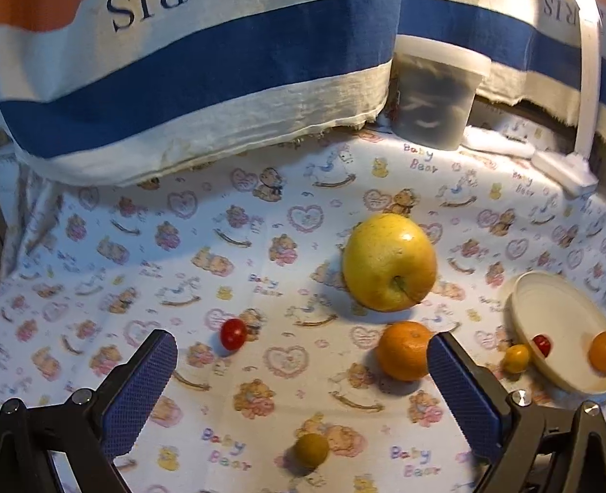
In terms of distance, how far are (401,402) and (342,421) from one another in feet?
0.167

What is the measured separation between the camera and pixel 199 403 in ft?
0.618

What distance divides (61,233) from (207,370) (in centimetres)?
27.1

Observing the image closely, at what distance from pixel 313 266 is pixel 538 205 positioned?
27.7cm

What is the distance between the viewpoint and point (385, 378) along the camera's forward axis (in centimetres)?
22.0

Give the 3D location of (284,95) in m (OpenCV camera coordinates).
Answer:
(-0.013, -0.113, 0.203)

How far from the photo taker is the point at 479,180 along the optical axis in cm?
26.0

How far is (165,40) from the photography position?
0.570 feet

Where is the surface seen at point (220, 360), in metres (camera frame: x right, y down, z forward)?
(-0.067, 0.092, 0.223)

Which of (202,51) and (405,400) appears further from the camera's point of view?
(405,400)

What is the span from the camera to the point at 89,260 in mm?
303

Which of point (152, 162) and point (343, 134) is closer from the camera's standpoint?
point (152, 162)

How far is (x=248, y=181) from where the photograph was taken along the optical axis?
0.284 metres

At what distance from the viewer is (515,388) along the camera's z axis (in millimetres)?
202

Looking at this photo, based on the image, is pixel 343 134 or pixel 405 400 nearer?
pixel 405 400

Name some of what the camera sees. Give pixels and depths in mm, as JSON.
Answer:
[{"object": "white lid", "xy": [444, 55], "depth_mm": 203}]

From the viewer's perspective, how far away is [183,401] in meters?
0.187

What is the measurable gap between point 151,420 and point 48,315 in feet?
0.621
